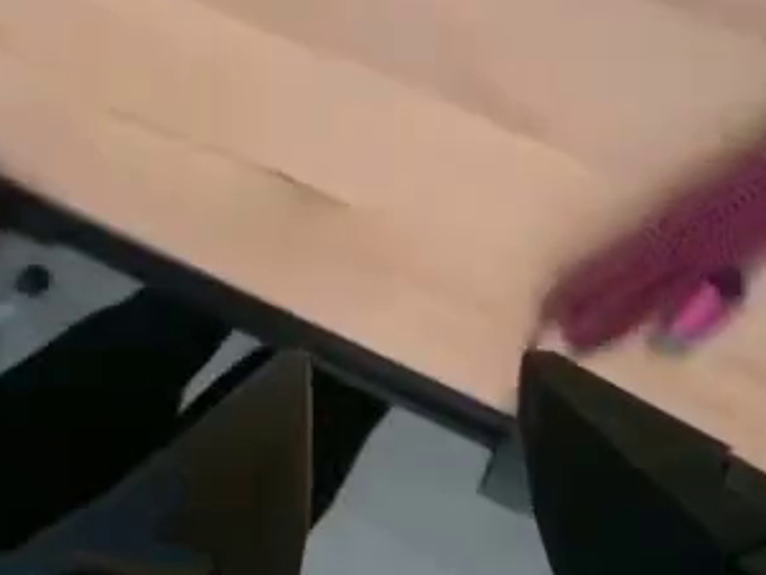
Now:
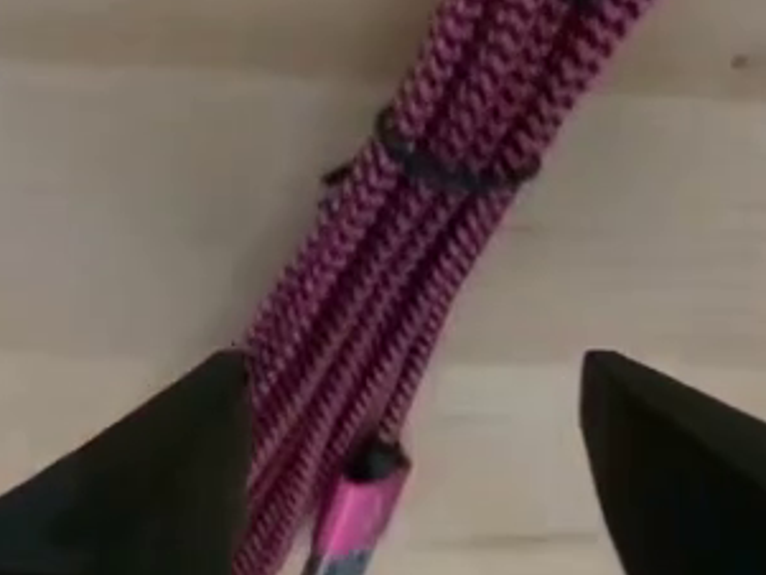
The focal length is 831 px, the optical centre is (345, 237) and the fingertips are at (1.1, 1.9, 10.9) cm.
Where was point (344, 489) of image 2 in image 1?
[702, 294]
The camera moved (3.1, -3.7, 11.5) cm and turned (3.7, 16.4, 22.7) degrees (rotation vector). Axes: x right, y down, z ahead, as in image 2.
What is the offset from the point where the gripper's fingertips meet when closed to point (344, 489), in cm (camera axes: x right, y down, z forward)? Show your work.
Match in image 1: (702, 294)
Lens distortion: small
Without the rotation = (702, 294) rotated by (-3.7, -16.4, -22.7) degrees = (456, 253)
Shift in y = 253 − 489 = -236 px
Pixels from centre = 253 − 237 = 16 px
Depth = (focal length × move down − pixels from centre × move ahead) / shift = (831 × (-3.7) − 16 × 11.5) / (-236) = (-3074.7 − 184) / (-236) = -3258.7 / (-236) = 13.8 cm
Right of the camera = (x − centre x) × depth / focal length = (344 − 345) × 13.8 / 831 = 0.0 cm
Down from the camera = (y − centre y) × depth / focal length = (489 − 237) × 13.8 / 831 = 4.2 cm
Offset = (right, down, depth) − fingertips = (0.0, 4.2, 13.8) − (1.1, 1.9, 10.9) = (-1.1, 2.3, 2.9) cm
Between the fingers? no
